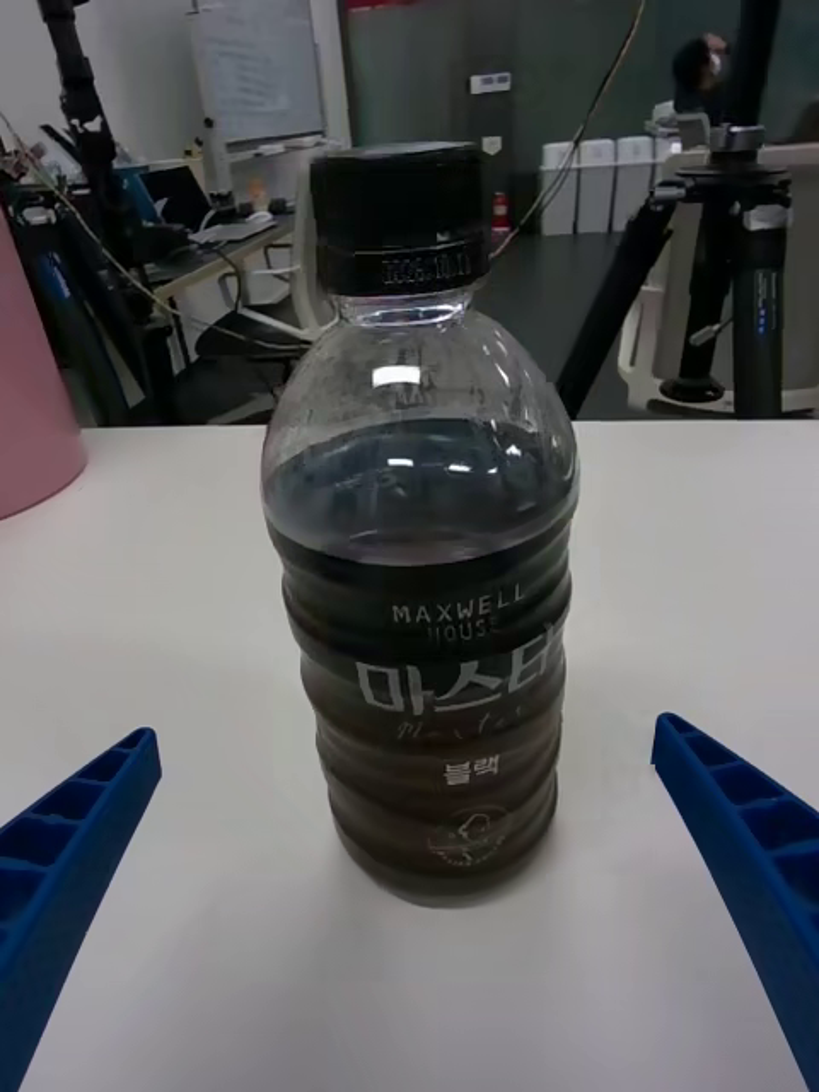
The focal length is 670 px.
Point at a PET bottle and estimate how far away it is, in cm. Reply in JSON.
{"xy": [420, 563], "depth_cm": 12.1}
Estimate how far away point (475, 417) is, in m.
0.119
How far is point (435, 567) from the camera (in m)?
0.121
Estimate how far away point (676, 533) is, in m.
0.337
